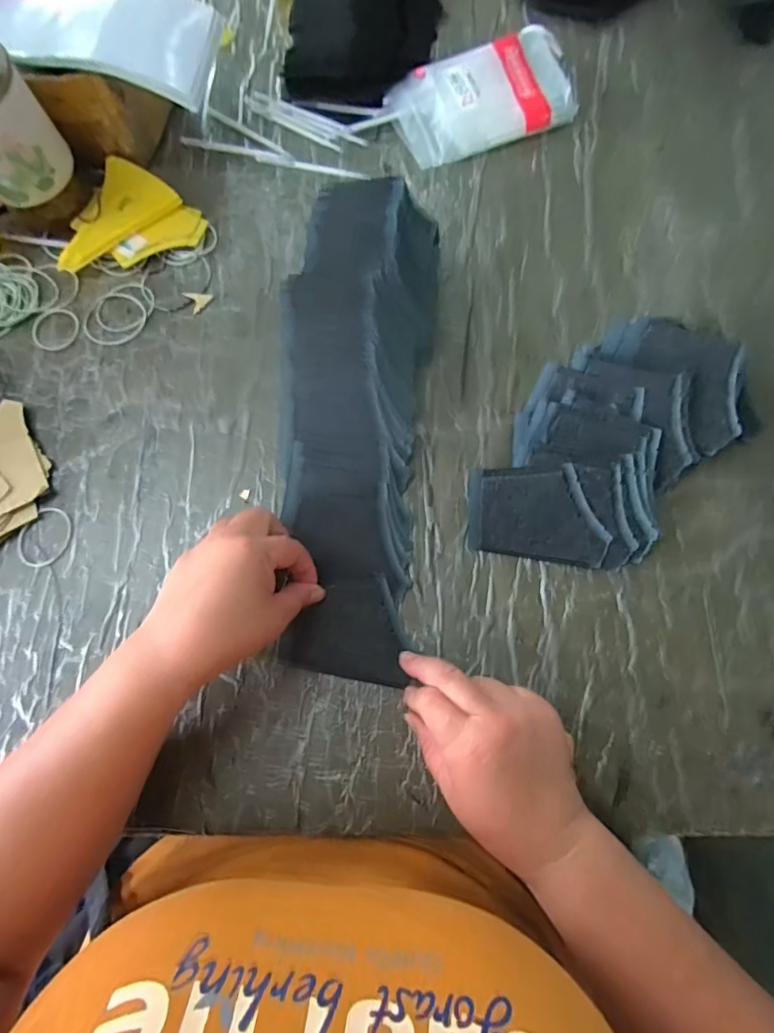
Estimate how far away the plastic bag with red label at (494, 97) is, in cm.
48.4
